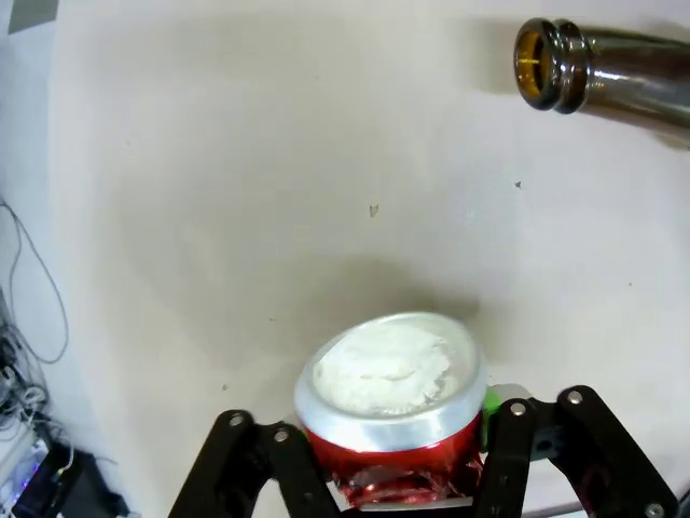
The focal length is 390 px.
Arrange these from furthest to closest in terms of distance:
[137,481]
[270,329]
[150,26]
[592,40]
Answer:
[137,481], [270,329], [150,26], [592,40]

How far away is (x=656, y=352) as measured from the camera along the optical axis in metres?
0.155

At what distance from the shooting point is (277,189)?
126 millimetres

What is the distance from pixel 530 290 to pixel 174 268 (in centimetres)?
13.6

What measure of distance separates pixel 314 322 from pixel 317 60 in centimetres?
9.1

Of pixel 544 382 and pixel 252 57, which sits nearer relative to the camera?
pixel 252 57

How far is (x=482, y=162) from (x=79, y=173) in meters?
0.148

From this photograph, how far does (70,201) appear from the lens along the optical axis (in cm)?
12.6

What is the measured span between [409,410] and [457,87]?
0.098 m

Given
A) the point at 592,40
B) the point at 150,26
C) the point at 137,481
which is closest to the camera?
the point at 592,40

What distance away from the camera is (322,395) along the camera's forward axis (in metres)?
0.099

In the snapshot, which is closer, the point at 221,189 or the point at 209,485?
the point at 209,485

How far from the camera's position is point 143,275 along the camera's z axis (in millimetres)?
138

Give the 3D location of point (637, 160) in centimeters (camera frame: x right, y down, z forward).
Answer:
(11.6, -4.1, 12.0)

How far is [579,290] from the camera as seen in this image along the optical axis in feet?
0.461

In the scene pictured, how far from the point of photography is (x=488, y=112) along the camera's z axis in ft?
0.383

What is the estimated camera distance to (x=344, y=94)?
11.5 cm

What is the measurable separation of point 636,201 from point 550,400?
99 millimetres

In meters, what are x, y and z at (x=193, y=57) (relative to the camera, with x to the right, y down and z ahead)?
(-0.050, -0.068, 0.109)

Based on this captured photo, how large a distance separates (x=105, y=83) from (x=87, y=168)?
33 millimetres

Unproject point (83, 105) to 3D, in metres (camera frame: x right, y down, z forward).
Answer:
(-0.097, -0.059, 0.113)

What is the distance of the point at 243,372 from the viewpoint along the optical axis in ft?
0.504

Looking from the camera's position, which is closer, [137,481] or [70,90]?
[70,90]
